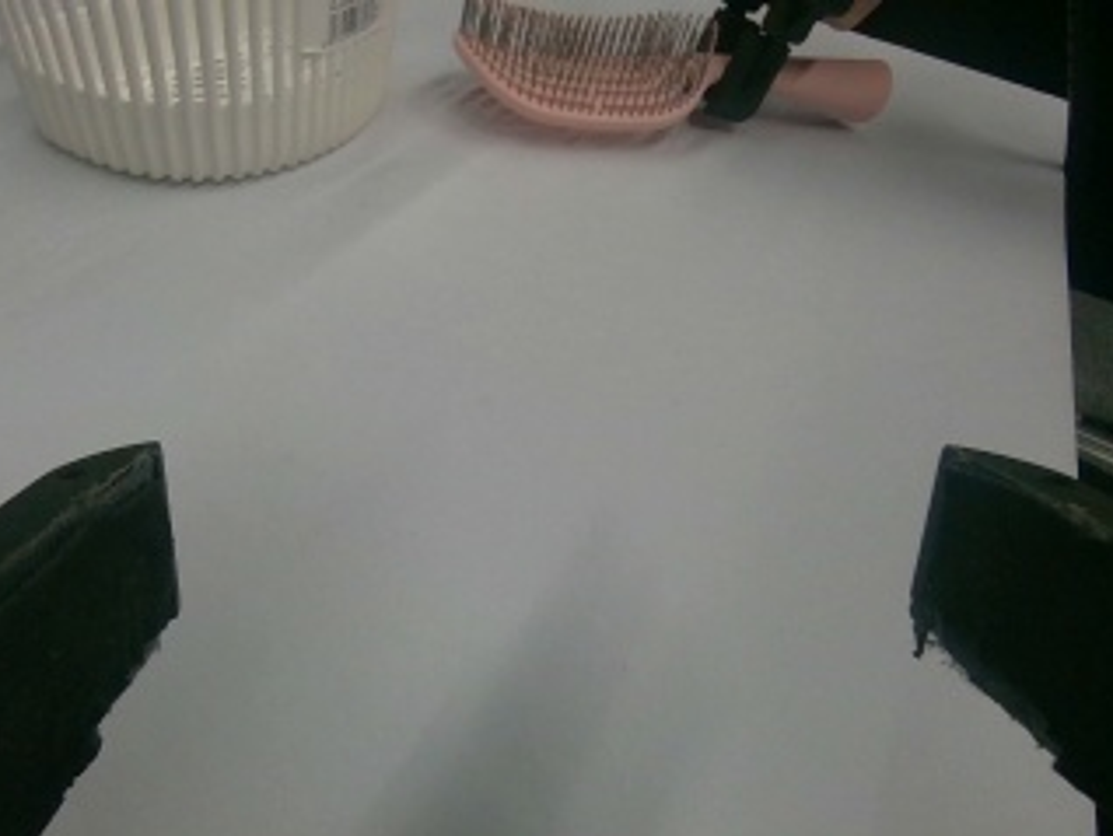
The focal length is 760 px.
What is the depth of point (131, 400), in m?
0.21
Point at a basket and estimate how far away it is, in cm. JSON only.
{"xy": [180, 89], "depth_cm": 25.7}
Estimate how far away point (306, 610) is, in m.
0.18
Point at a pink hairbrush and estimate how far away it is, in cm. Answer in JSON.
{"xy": [614, 75], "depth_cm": 36.0}
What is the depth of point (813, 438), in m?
0.24
